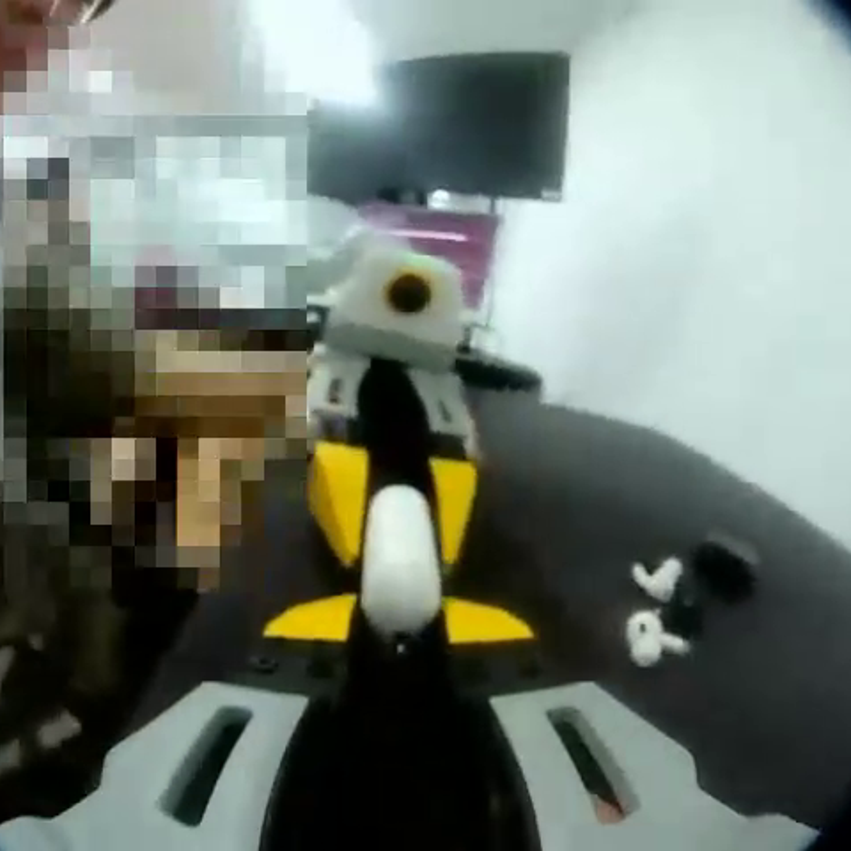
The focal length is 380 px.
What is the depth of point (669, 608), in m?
0.13
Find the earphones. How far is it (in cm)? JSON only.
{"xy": [646, 637], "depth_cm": 10.5}
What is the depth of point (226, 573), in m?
0.13
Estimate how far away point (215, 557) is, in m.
0.14
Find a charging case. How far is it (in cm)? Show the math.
Pixel: (399, 564)
Edges: (362, 562), (438, 562)
Apparent span = 438 − 362 = 76 px
Physical span ≈ 2.3 cm
Distance = focal length × physical span / apparent span = 380 × 2.3 / 76 = 11.5 cm
